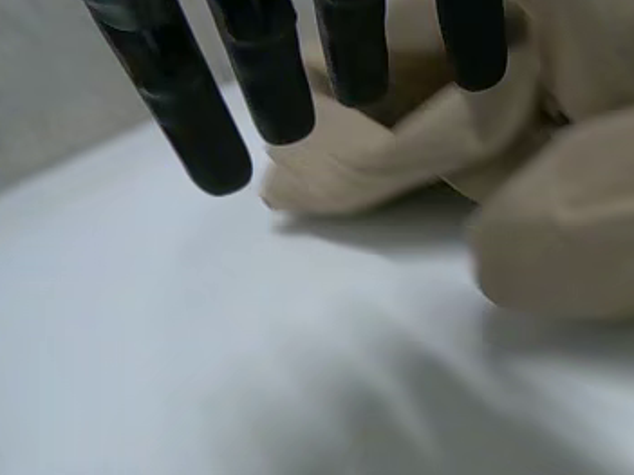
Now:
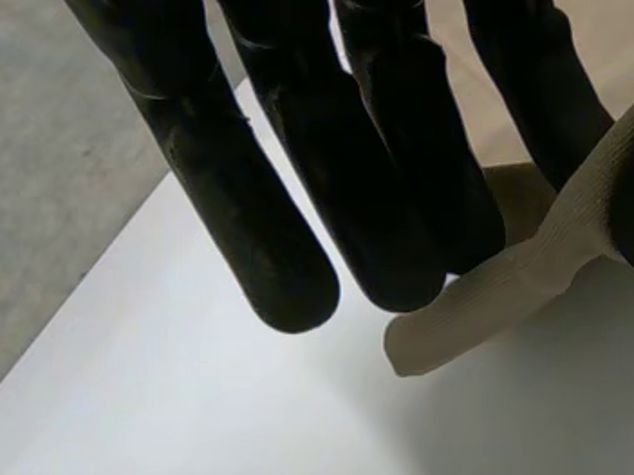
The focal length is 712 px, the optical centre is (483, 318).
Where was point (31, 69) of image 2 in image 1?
[21, 35]
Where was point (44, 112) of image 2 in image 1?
[16, 68]
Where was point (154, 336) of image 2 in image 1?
[2, 265]
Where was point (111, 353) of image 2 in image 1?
out of view
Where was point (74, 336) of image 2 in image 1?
out of view
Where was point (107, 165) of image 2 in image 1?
[49, 124]
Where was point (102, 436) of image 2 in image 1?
out of view
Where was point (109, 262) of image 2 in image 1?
[13, 196]
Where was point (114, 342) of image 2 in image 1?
out of view
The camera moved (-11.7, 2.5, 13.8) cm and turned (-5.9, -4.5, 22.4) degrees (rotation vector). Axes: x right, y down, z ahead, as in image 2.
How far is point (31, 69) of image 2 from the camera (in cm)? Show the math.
In image 1: (21, 35)
Lens distortion: too large to triangulate
Depth ≈ 47.3 cm
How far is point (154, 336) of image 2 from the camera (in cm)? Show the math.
In image 1: (2, 265)
Lens distortion: too large to triangulate
Depth ≈ 35.1 cm
